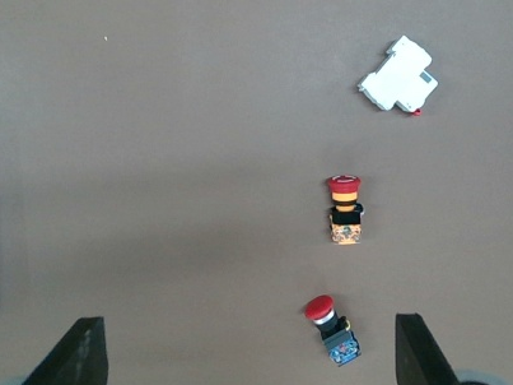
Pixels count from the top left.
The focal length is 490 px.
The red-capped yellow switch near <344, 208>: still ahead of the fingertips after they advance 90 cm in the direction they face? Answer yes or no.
No
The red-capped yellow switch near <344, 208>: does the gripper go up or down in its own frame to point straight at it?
Down
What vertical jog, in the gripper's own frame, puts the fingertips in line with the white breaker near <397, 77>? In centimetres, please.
9.0 cm up
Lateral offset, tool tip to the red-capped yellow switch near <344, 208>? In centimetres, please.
8.6 cm to the right
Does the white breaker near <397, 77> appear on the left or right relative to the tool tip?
Right
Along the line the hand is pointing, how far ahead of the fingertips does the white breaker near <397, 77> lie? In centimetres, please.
40.2 cm
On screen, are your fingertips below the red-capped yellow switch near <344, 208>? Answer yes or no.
Yes
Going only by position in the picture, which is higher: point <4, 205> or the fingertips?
Point <4, 205>
